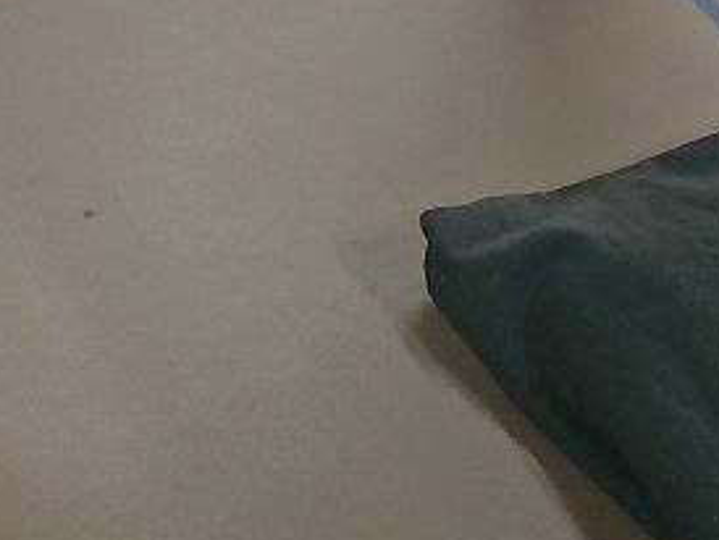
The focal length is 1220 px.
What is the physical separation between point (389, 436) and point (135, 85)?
160 mm

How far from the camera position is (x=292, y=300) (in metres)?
0.38

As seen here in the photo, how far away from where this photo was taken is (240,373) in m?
0.36

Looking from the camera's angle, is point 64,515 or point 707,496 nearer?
point 64,515

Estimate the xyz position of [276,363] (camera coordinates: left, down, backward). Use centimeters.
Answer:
(2.5, 2.8, -36.3)

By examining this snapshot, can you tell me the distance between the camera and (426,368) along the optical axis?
0.37 metres

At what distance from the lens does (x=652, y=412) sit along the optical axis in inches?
14.76

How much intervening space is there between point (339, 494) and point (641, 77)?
0.22 metres

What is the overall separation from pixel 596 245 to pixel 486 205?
3.8 cm

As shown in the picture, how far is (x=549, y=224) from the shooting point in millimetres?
404

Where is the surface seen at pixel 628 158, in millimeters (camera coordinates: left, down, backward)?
(-95, -40, -450)

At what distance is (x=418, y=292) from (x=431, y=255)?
0.01 meters

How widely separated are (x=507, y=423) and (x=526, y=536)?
0.120ft

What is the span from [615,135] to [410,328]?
0.13m

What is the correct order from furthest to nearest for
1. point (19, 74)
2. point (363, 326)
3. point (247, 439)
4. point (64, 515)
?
point (19, 74) > point (363, 326) > point (247, 439) > point (64, 515)

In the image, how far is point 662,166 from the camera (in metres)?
0.45

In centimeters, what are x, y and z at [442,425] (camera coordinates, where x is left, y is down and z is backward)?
(-2.4, 4.6, -36.1)

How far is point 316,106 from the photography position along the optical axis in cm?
43.6

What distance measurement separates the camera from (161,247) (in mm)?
382

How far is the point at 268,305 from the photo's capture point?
1.234ft

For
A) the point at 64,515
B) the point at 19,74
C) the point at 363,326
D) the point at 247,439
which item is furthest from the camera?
the point at 19,74

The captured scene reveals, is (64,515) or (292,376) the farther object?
(292,376)
